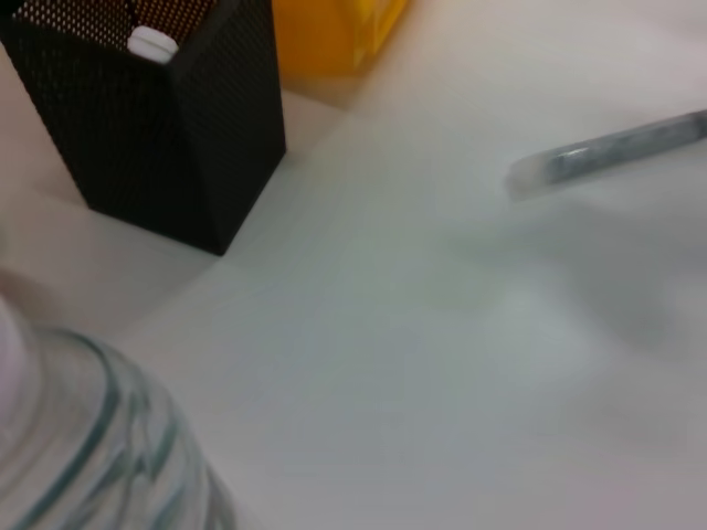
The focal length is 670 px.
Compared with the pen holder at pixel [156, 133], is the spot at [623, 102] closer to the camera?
No.

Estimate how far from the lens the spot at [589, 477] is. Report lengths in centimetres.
25 centimetres, roughly.

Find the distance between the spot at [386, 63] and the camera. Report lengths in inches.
Maybe 15 inches.

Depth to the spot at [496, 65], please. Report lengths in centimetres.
Its depth is about 37 centimetres.

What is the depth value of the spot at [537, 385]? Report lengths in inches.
Maybe 11 inches.

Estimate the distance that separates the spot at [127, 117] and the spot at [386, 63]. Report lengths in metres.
Somewhere around 0.17 metres.

